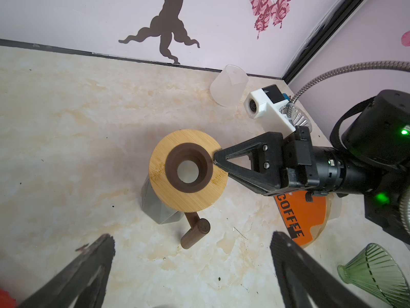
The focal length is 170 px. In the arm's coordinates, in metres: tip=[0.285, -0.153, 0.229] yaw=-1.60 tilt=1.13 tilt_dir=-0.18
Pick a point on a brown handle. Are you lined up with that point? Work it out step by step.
Brown handle: pixel (195, 231)
Spot straight below the gripper: (145, 270)
Gap right in the image ~ 0.053 m
Gap up in the image ~ 0.037 m
Image right, in the arm's axes = (cos(yaw), sin(yaw)) = (cos(-1.60), sin(-1.60)) = (-0.029, -1.000)
Image up, in the arm's axes = (-sin(yaw), cos(yaw)) = (1.000, -0.029)
Move = gap right * image right + gap up * image up = 0.053 * (-0.029, -1.000) + 0.037 * (1.000, -0.029) = (0.035, -0.054) m
Target = tip + move = (0.285, -0.153) + (0.035, -0.054) = (0.320, -0.207) m
Distance to move = sqrt(0.035**2 + (-0.054)**2) = 0.064 m
Lined up (within 0.02 m)? 0.064 >= 0.02, so no
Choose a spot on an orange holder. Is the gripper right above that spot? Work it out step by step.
Orange holder: pixel (302, 211)
Spot straight below the gripper: (145, 270)
Gap right in the image ~ 0.300 m
Gap up in the image ~ 0.093 m
Image right, in the arm's axes = (cos(yaw), sin(yaw)) = (cos(-1.60), sin(-1.60)) = (-0.029, -1.000)
Image up, in the arm's axes = (-sin(yaw), cos(yaw)) = (1.000, -0.029)
Move = gap right * image right + gap up * image up = 0.300 * (-0.029, -1.000) + 0.093 * (1.000, -0.029) = (0.084, -0.303) m
Target = tip + move = (0.285, -0.153) + (0.084, -0.303) = (0.369, -0.456) m
Distance to move = sqrt(0.084**2 + (-0.303)**2) = 0.314 m
Lined up (within 0.02 m)? 0.314 >= 0.02, so no
